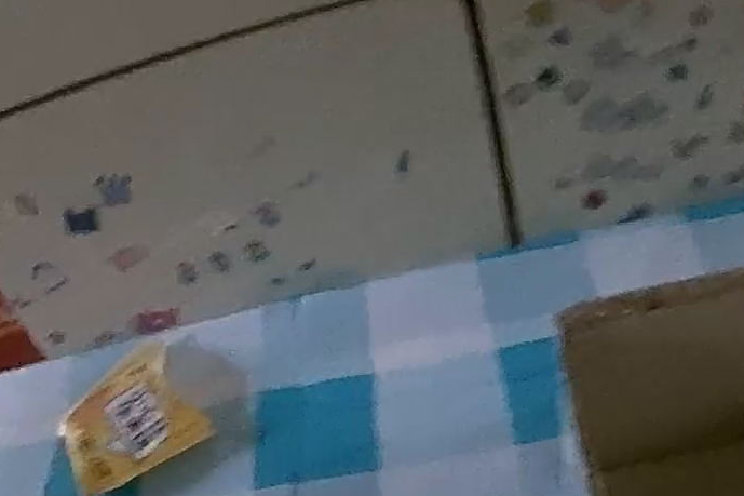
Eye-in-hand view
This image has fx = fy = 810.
Tell me: right or left, which way does the yellow Little Waffle packet have to move to be centred across the width of the photo?
Answer:
right
Is the yellow Little Waffle packet narrow enough for a 4 cm grip?
Answer:
no
